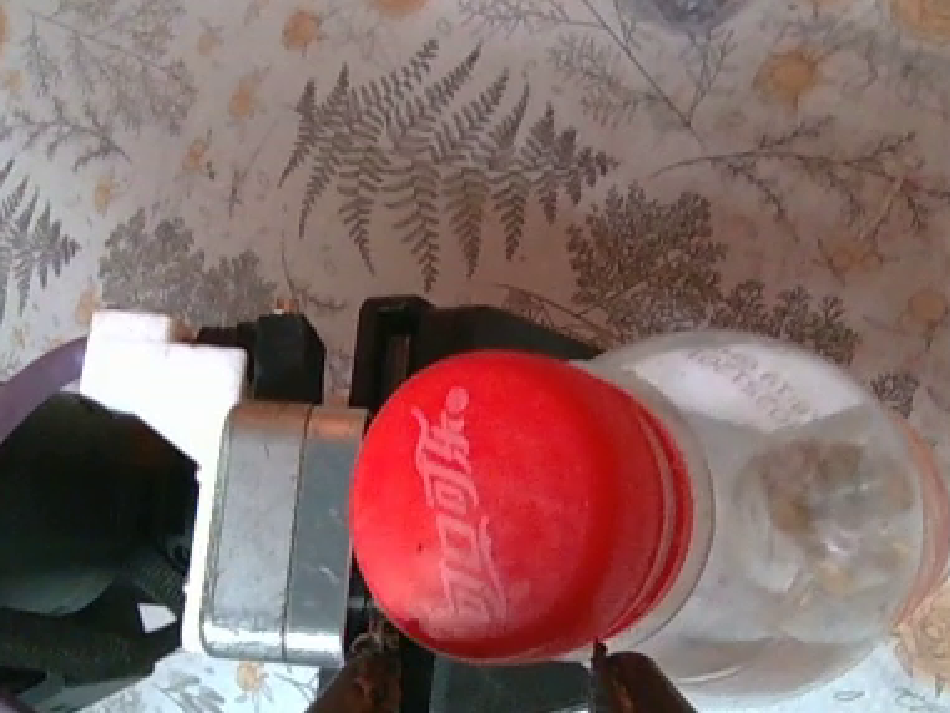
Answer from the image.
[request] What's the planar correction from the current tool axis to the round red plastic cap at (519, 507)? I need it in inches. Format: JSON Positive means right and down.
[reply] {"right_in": 0.1, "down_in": -0.9}
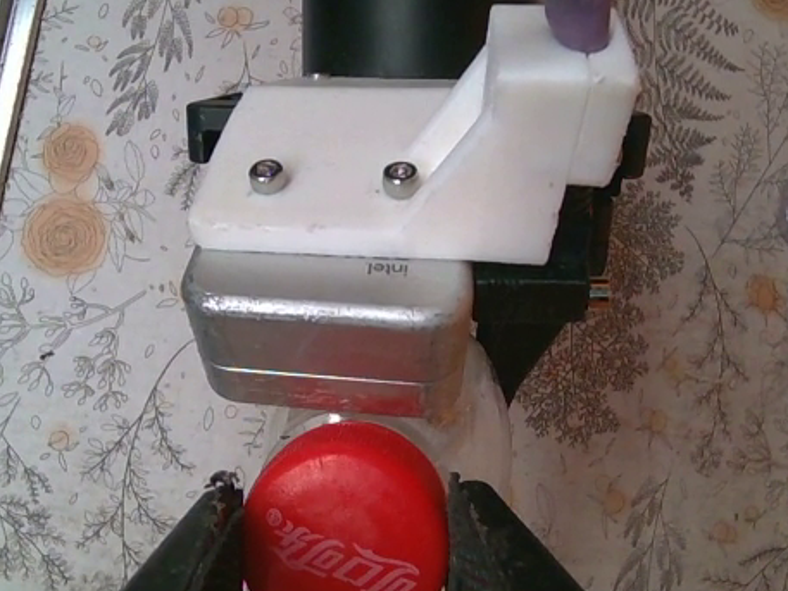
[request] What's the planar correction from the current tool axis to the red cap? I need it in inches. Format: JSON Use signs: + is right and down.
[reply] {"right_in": 0.0, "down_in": 0.1}
